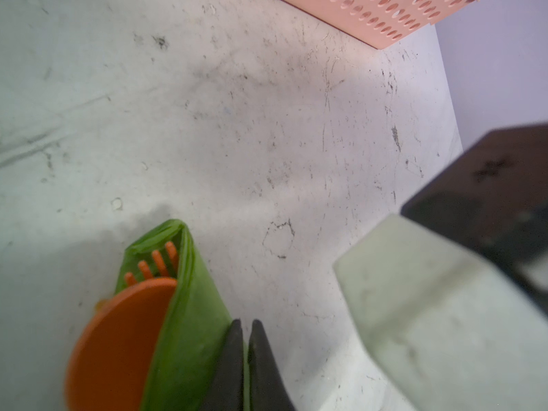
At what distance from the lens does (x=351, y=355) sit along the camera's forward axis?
0.16 meters

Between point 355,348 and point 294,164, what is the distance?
12.6 centimetres

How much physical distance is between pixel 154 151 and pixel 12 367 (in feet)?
0.25

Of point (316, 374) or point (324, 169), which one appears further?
point (324, 169)

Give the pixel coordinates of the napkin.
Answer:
(189,320)

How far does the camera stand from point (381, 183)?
0.766 ft

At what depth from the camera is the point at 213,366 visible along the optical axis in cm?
8.0

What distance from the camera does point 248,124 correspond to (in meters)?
0.13

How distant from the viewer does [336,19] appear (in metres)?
0.20

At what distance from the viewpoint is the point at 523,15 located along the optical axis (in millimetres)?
486

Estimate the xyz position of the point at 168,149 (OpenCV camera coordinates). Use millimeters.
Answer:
(-46, -23, 96)

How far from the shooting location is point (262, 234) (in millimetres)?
126

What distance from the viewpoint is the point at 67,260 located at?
0.225 ft

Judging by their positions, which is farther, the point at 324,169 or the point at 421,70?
the point at 421,70

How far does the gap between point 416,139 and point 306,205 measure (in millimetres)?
250

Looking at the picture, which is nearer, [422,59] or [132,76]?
[132,76]

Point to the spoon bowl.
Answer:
(119, 338)

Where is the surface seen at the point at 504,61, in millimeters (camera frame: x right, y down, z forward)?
(453, -268, 510)

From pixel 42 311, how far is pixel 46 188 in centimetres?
3.6

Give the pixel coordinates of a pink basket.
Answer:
[389,17]
